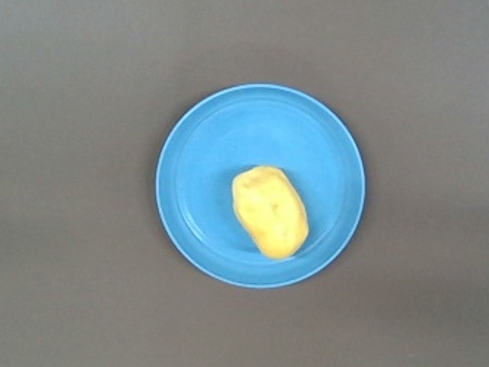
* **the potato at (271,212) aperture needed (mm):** 58
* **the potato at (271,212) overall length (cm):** 9
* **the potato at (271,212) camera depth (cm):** 52
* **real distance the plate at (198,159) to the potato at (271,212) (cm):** 9
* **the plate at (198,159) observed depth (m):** 0.55
